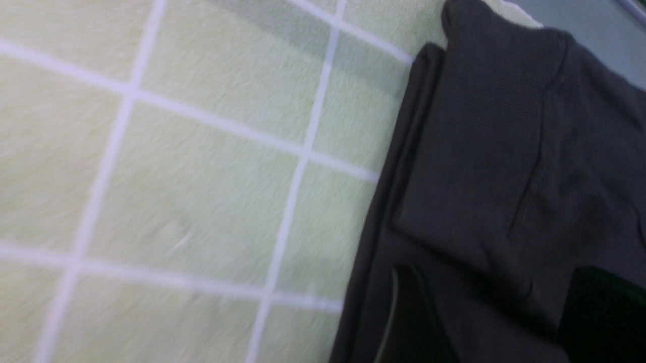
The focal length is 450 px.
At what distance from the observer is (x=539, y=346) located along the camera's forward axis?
164 mm

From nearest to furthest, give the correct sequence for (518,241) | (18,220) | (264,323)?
1. (18,220)
2. (264,323)
3. (518,241)

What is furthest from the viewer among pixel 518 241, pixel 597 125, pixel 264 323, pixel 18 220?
pixel 597 125

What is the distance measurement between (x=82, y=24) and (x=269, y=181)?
55mm

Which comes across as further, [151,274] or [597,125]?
[597,125]

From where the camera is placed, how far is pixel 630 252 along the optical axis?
0.19m

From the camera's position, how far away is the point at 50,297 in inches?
3.74

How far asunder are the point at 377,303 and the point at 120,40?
0.10 meters

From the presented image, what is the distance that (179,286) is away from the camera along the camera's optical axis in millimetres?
108

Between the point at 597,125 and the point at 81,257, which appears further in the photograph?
the point at 597,125

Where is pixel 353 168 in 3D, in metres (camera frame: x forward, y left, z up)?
(0.134, -0.008, 0.006)

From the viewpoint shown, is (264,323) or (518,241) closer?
(264,323)

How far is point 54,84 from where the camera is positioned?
9.8 cm

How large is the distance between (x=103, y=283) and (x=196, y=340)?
2.5 cm

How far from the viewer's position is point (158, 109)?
108mm

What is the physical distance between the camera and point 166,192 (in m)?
0.11

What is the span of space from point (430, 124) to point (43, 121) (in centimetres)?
9.8

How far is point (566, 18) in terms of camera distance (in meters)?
0.19

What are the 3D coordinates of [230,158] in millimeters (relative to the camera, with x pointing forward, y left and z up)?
(116, 24, 7)

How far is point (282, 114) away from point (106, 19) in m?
0.05

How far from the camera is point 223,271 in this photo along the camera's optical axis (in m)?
0.11

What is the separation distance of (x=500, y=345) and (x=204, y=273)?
0.11 m

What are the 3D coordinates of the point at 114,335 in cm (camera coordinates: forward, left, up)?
(10.1, 4.6, -3.3)
